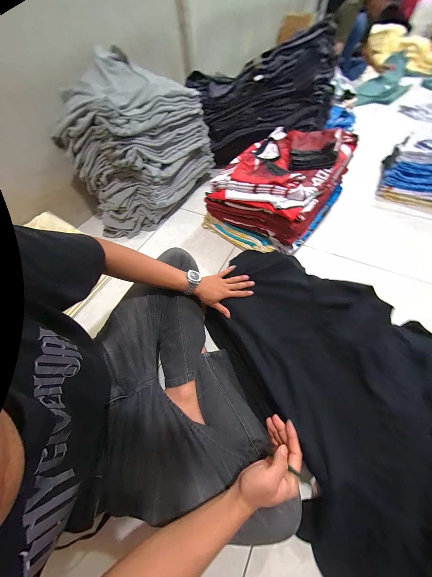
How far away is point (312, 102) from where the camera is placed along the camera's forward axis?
2.789 feet

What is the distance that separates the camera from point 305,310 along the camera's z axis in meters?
0.528

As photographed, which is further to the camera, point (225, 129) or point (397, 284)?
point (225, 129)

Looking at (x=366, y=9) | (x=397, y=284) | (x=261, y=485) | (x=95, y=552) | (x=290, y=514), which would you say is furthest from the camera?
(x=366, y=9)

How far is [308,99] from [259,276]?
862 mm

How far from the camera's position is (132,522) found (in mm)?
429

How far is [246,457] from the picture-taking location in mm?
382

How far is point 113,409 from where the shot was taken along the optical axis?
405 millimetres

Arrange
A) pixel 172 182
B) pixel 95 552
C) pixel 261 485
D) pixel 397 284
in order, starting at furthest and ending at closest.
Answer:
1. pixel 172 182
2. pixel 397 284
3. pixel 95 552
4. pixel 261 485

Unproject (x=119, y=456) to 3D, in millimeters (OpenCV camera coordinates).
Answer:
(-188, 326, 373)

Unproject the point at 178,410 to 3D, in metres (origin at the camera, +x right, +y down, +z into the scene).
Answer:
(-0.086, 0.278, 0.439)

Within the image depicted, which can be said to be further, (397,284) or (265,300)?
(397,284)

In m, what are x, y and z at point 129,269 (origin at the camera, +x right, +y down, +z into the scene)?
(-0.197, -0.043, 0.436)

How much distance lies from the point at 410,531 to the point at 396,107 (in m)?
2.210

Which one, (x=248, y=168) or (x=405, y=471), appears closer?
(x=405, y=471)

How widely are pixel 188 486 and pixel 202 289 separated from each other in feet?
1.323

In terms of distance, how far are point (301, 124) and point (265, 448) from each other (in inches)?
49.86

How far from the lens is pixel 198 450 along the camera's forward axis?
15.41 inches

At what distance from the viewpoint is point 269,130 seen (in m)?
0.930

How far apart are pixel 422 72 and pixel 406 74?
0.114 metres

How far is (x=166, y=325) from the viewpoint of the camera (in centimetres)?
52.2

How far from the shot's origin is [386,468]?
37.0 centimetres

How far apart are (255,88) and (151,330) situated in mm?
1030
